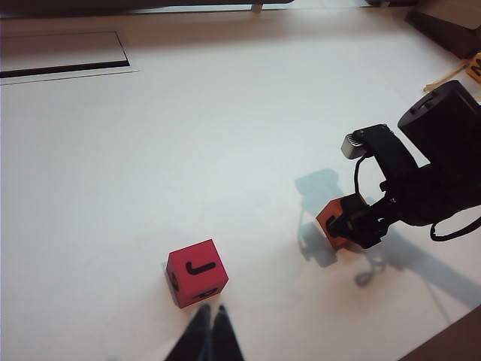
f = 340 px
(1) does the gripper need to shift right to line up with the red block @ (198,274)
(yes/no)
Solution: No.
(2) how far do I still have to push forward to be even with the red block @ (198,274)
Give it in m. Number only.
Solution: 0.211
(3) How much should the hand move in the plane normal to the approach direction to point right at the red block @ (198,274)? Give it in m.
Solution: left 0.046 and down 0.190
